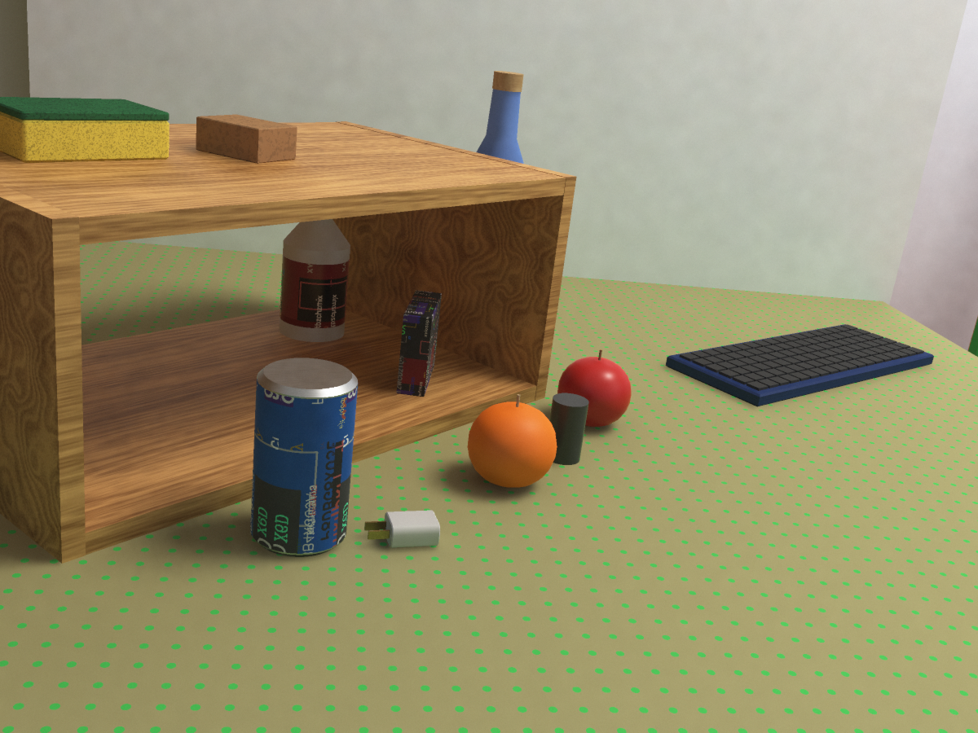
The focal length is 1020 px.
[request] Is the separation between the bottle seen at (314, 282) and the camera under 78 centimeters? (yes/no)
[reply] no
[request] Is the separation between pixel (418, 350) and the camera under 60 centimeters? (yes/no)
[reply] no
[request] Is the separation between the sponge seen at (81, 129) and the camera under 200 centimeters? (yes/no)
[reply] yes
